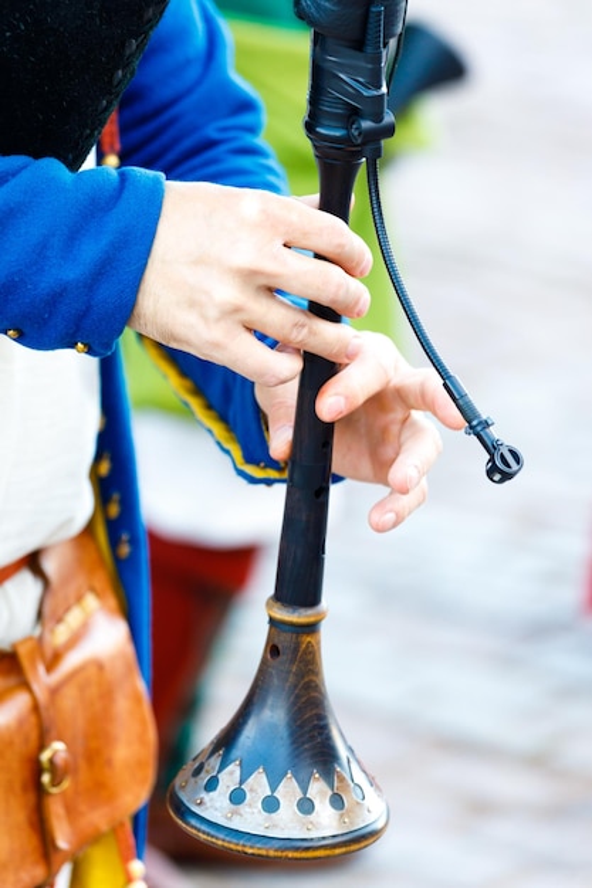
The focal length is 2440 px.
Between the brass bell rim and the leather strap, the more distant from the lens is the leather strap.
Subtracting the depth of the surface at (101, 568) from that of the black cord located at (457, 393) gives -27.2 cm.
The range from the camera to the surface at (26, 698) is 125.9 cm.
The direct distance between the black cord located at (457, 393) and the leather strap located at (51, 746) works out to 33.0 cm.
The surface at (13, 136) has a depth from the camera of 105.1 cm.
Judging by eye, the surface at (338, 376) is 110.9 cm from the camera.
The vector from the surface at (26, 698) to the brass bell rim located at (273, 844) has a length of 22.6 cm.
